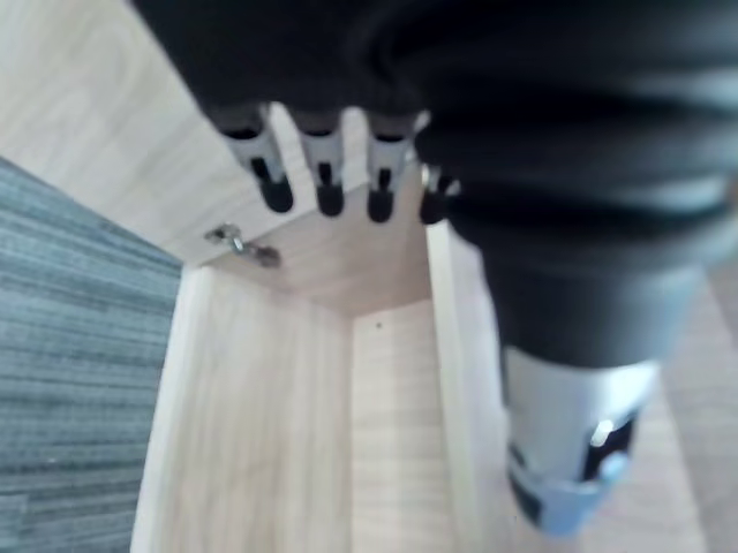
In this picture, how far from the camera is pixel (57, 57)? ~27.3 cm
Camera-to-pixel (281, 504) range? ~54.2 cm
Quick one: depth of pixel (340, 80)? ~6.4 cm
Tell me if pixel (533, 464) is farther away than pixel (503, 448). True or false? False
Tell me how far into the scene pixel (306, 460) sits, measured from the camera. ~59.8 cm
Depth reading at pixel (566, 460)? ~7.2 cm
